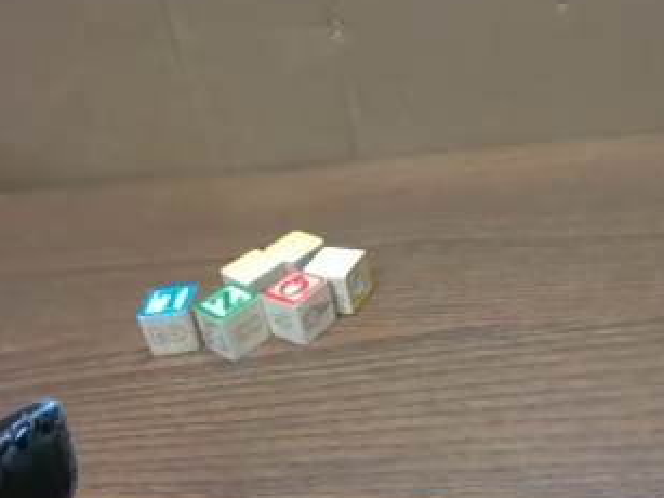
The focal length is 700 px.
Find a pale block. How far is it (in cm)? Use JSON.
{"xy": [299, 306], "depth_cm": 40.7}
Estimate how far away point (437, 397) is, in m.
0.360
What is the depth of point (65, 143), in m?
0.704
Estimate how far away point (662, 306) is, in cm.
39.7
